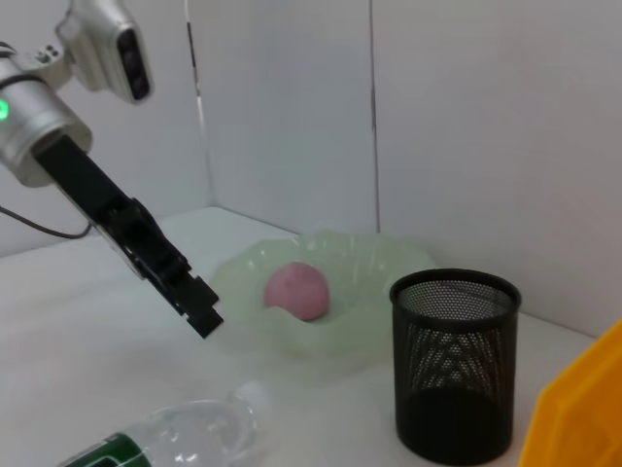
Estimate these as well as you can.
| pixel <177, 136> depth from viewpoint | 93.8 cm |
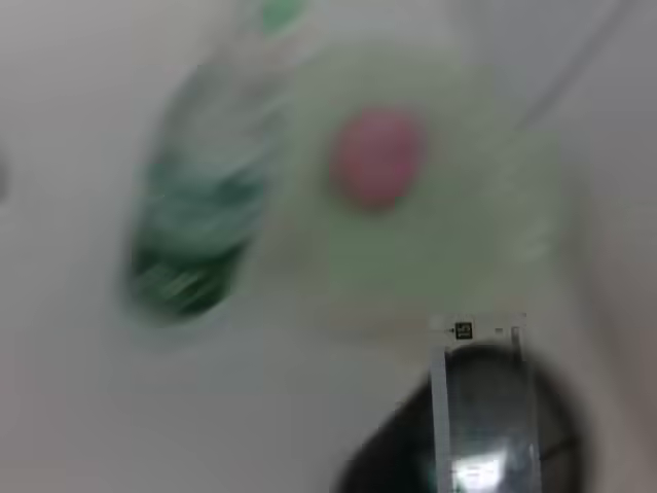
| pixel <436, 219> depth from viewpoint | 42.9 cm |
